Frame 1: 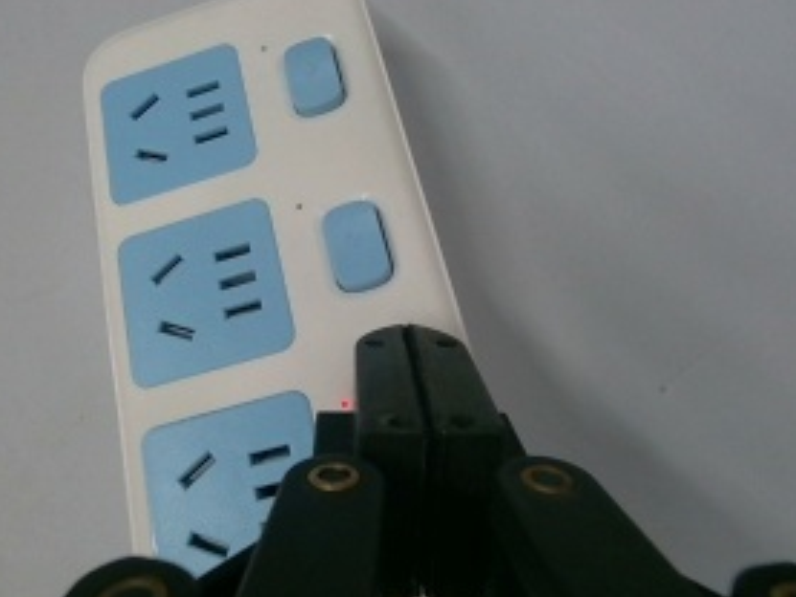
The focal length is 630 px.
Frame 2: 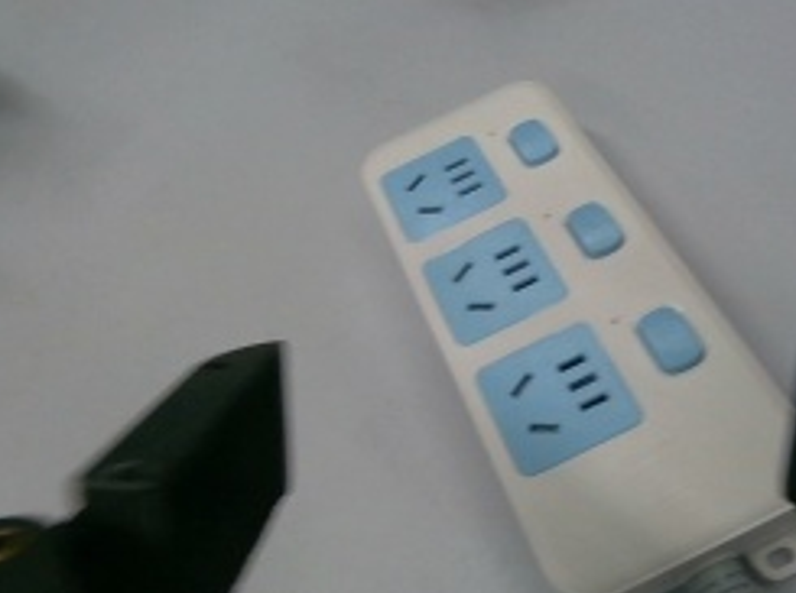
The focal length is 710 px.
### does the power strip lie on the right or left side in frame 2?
right

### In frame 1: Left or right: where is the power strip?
left

